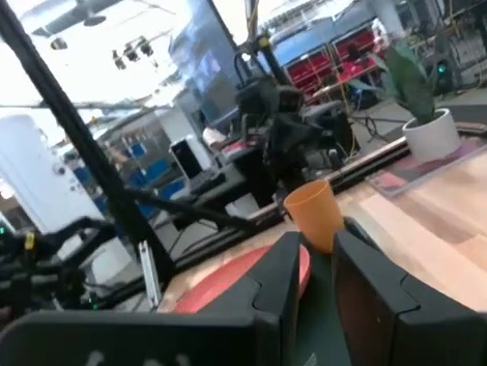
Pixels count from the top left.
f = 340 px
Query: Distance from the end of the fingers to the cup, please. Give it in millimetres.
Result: around 413 millimetres
